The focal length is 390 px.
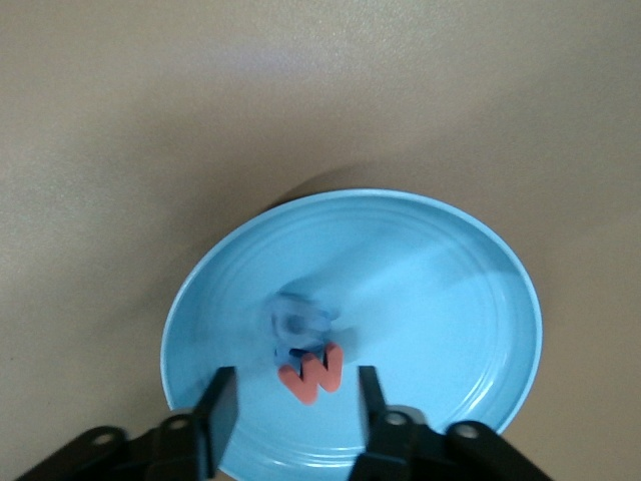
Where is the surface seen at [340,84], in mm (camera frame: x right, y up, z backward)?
(8, 71, -174)

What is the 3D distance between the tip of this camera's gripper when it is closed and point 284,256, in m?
0.063

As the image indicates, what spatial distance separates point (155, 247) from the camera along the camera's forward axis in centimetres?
19.7

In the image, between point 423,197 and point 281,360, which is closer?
point 423,197

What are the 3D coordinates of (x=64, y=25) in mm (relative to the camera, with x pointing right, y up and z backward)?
(-107, 89, -159)

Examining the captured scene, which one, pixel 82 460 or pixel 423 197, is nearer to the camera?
pixel 82 460

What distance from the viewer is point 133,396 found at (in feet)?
0.757

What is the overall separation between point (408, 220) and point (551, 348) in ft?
0.436

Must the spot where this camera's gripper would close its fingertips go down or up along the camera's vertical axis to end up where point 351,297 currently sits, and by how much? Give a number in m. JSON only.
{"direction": "up", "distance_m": 0.030}

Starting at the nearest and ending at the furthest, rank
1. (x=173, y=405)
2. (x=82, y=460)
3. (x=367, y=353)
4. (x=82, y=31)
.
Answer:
(x=82, y=460)
(x=82, y=31)
(x=173, y=405)
(x=367, y=353)

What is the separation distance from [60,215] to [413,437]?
0.186 meters

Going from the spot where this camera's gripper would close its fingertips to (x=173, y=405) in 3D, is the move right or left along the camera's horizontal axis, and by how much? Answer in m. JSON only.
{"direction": "left", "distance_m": 0.067}

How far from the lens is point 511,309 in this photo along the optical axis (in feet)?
0.673

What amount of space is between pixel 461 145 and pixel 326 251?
8.4cm

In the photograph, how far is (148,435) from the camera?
115 millimetres

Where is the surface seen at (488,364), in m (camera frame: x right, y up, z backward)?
(0.096, -0.071, -0.223)

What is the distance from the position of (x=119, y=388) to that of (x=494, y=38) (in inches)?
10.65

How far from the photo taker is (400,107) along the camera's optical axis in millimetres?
179

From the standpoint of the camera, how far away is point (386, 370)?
0.228 m

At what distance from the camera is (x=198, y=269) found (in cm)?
17.5

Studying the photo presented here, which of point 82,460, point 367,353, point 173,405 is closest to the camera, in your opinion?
point 82,460

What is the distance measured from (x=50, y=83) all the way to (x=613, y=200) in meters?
0.278

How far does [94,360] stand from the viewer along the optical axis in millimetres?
220

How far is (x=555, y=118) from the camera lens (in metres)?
0.185

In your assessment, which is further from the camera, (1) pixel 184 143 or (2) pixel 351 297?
(2) pixel 351 297

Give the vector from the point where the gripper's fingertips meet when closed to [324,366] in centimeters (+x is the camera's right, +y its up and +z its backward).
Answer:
(1.1, -0.8, -4.8)

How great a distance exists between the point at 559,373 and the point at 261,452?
192 mm
